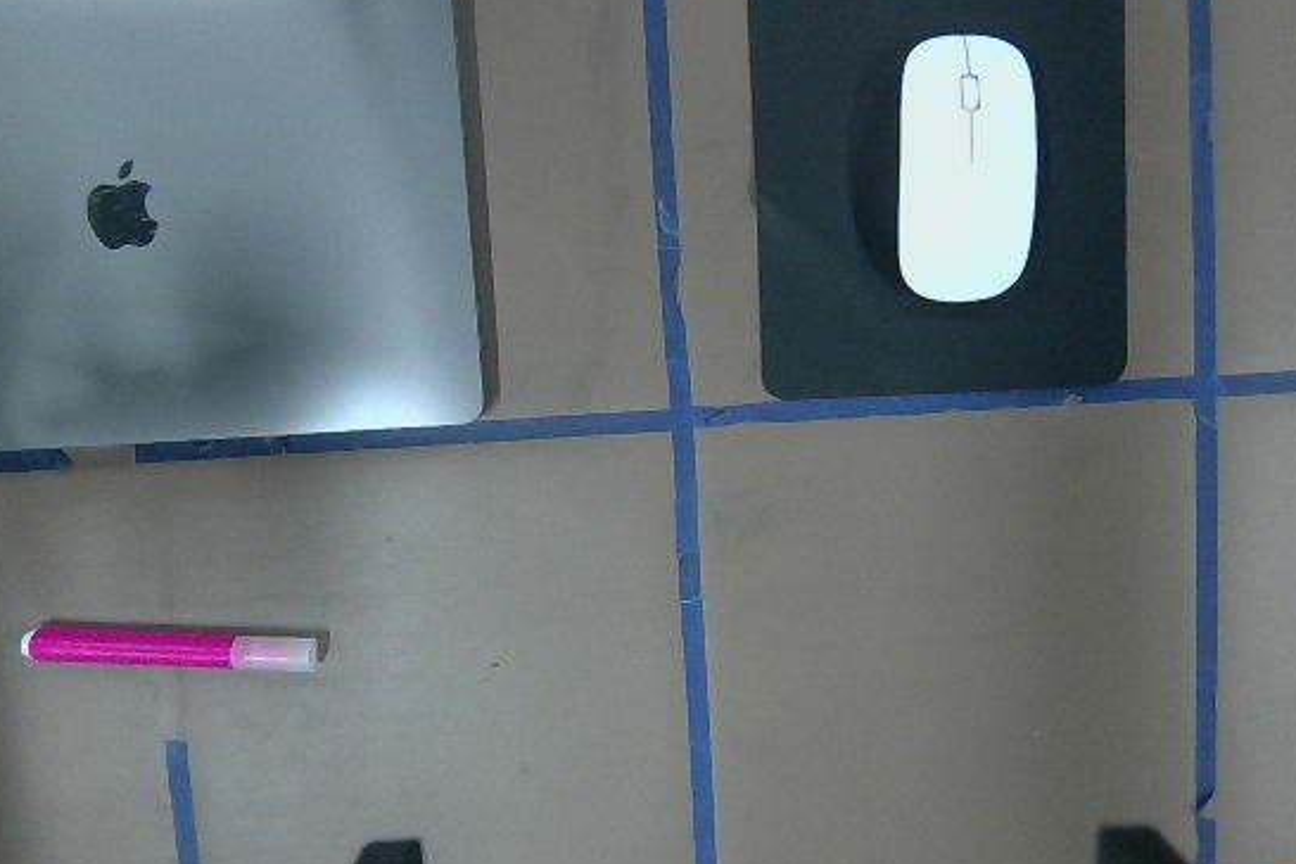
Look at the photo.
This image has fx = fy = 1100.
What is the distance between the camera and the notebook at (188,221)? Tell me briefly. The camera sees the notebook at (188,221) at a depth of 19.2 inches.
what length is the mouse at (969,86)
Tell me briefly. The overall length of the mouse at (969,86) works out to 4.4 inches.
Please report the distance between the lens and the mouse at (969,86). Tell me briefly. The mouse at (969,86) has a depth from the camera of 18.3 inches.
Edge to edge, how wide is the mouse at (969,86)? Tell me briefly. The real width of the mouse at (969,86) is roughly 2.3 inches.
